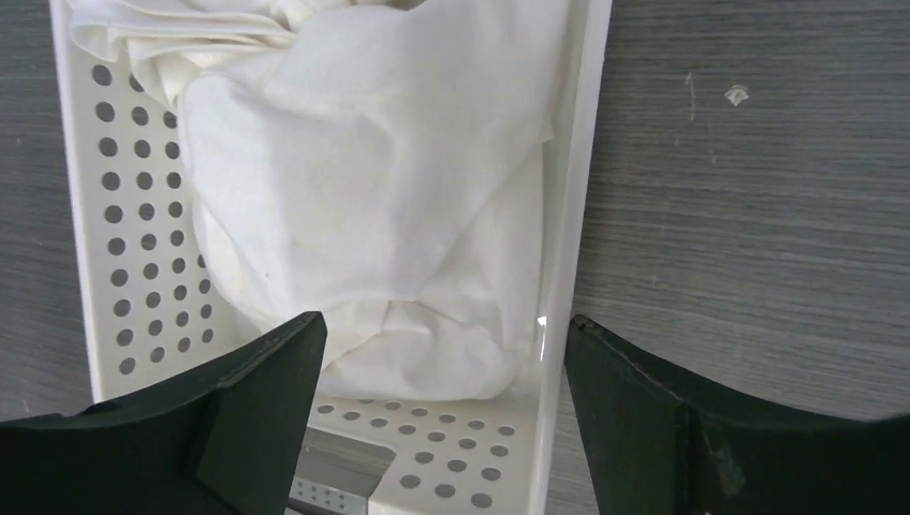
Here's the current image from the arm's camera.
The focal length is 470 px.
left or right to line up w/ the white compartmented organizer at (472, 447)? right
